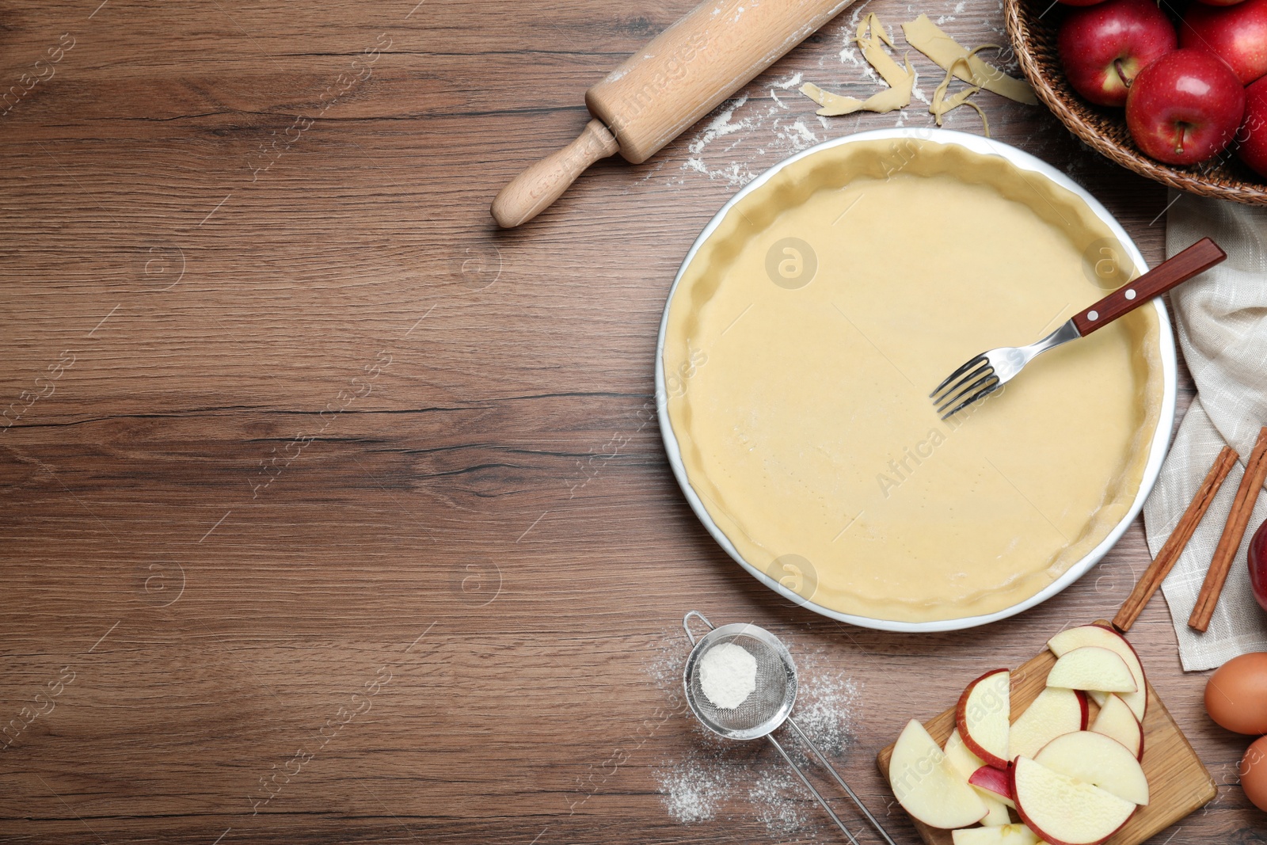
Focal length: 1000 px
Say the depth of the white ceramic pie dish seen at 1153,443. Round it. 0.54 m
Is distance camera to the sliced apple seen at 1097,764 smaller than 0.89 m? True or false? true
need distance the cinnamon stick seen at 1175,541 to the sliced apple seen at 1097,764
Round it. 0.13 m
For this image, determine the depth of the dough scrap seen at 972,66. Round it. 0.60 m
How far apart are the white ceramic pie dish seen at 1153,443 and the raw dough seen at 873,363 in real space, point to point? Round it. 0.15 m
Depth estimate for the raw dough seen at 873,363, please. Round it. 0.58 m
